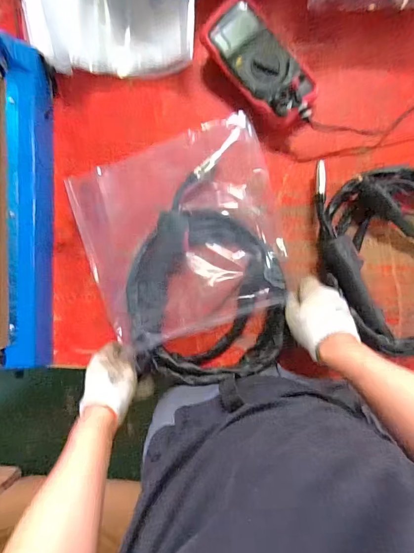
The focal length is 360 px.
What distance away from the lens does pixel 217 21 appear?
22.19 inches

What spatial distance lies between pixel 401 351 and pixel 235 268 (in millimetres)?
289

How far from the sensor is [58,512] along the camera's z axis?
374mm

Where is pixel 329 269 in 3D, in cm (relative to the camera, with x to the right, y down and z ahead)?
(19.7, -1.1, 58.4)

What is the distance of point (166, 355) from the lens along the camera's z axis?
576mm

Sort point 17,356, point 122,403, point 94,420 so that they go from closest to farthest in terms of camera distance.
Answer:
point 94,420 < point 122,403 < point 17,356

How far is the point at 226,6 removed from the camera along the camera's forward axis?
56.5 centimetres

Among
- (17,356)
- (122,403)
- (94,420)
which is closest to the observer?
(94,420)

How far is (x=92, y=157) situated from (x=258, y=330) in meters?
0.41

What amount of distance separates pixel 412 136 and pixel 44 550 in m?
0.74

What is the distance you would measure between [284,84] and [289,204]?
0.18 m

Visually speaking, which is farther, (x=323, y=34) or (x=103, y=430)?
(x=323, y=34)

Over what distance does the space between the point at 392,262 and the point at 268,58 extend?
1.246ft

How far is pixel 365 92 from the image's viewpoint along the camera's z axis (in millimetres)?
603

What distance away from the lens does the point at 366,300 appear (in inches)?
22.40

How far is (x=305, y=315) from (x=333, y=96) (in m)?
0.37

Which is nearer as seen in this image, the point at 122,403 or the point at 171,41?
the point at 122,403

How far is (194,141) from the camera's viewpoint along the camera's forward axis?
611 millimetres

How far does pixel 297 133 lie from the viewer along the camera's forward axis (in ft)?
1.98

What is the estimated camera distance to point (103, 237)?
624 millimetres

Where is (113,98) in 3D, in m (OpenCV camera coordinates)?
(-0.157, -0.299, 0.613)

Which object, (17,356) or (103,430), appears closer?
(103,430)

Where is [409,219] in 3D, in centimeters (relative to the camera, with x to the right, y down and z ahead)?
(32.9, -9.3, 59.3)
